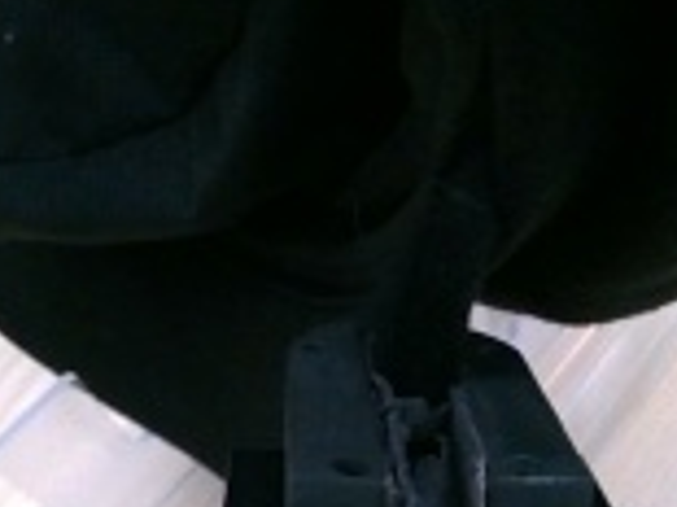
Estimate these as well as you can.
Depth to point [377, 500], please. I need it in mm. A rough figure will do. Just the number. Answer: 80
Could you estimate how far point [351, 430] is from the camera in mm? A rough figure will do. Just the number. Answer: 88
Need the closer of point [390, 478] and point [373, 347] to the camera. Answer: point [390, 478]
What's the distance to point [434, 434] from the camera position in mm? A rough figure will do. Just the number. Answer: 100
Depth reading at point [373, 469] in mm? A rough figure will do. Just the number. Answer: 82
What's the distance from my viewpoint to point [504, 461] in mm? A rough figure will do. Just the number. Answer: 82
